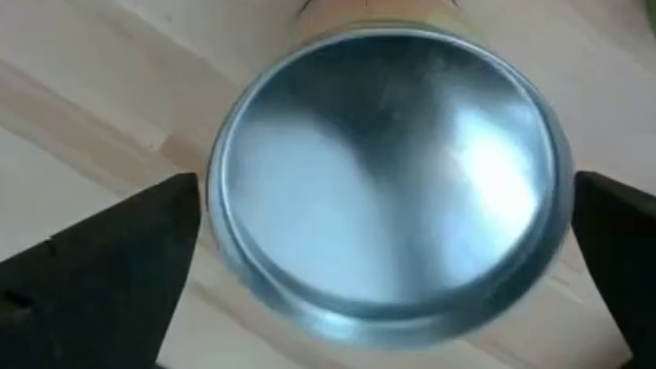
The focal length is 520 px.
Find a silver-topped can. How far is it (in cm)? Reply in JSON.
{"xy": [388, 196], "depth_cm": 9.9}
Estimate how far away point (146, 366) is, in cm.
8.5
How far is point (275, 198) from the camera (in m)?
0.098
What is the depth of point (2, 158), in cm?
21.4
